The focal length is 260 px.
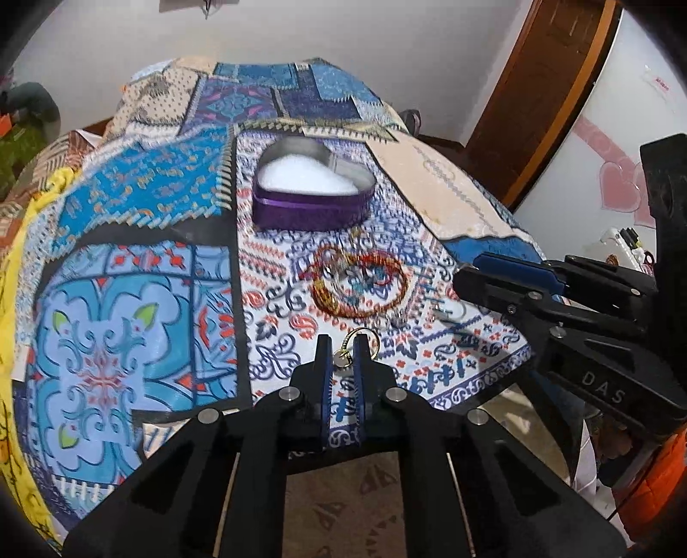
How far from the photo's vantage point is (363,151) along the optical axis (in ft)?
1.013

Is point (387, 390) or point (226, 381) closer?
point (387, 390)

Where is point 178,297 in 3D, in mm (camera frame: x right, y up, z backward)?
(-100, -13, -137)

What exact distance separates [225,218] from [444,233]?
19.4 cm

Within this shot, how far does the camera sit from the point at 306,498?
3.17 inches

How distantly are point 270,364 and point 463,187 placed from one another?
1.087 feet

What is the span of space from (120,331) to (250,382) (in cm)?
8.6

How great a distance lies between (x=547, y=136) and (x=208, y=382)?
1.328 meters

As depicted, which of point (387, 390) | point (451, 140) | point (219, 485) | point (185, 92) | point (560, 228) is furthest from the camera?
point (451, 140)

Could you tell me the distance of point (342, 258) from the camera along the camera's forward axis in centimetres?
18.1

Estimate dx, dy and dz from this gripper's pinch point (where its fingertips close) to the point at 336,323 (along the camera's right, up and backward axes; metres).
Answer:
(-0.004, 0.008, -0.018)

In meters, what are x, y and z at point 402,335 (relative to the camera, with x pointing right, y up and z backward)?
(0.035, -0.035, -0.151)

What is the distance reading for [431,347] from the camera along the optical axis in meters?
0.145

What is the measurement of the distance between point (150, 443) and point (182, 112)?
22.58 inches

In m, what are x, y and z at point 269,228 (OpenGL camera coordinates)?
(-0.055, 0.035, -0.184)

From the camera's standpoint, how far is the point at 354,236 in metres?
0.199

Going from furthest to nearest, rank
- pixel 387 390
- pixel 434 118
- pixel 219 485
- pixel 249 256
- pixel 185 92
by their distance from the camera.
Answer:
pixel 434 118 → pixel 185 92 → pixel 249 256 → pixel 387 390 → pixel 219 485

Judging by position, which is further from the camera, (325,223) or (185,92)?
(185,92)

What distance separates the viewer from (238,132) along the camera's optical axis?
0.265 metres

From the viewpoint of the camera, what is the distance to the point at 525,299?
95 millimetres

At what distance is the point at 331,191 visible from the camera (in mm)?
197

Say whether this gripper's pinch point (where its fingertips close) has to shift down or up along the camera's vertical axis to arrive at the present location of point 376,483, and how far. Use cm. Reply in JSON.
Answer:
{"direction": "down", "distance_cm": 5.1}

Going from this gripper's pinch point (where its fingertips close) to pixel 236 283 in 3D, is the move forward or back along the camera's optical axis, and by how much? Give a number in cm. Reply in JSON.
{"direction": "forward", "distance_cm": 3.3}

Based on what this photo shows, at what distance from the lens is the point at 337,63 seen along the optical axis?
115.0cm

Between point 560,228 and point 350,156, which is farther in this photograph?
point 560,228

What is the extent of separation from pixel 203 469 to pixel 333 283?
13.2 centimetres

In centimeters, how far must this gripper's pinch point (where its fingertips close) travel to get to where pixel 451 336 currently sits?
6.9
